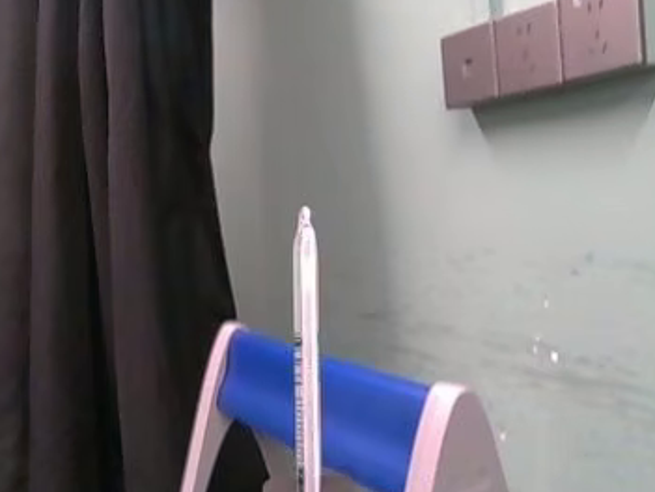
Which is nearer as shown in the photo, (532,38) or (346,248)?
(532,38)

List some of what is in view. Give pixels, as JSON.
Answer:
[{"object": "rod", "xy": [306, 394]}]

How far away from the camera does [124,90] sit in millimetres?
1013

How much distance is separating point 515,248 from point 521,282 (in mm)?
38

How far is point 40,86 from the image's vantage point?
3.548ft

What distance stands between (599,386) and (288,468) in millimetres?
331

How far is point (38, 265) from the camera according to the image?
1.075m

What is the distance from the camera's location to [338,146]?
1.140 metres

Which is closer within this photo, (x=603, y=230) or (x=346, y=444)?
(x=346, y=444)

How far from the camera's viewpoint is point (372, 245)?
3.555 feet

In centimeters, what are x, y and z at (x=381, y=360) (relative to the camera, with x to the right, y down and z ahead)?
(7.7, 16.7, 108.8)

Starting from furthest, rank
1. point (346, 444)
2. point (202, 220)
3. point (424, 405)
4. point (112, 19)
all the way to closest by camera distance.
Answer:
point (202, 220) → point (112, 19) → point (346, 444) → point (424, 405)

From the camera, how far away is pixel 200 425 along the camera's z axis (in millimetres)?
629

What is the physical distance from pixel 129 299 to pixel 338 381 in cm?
57.2

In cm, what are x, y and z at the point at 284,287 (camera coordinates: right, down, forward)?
(-7.9, 7.5, 132.0)

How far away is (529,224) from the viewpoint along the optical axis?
0.834 meters

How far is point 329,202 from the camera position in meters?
1.172

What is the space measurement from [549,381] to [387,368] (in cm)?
29.7
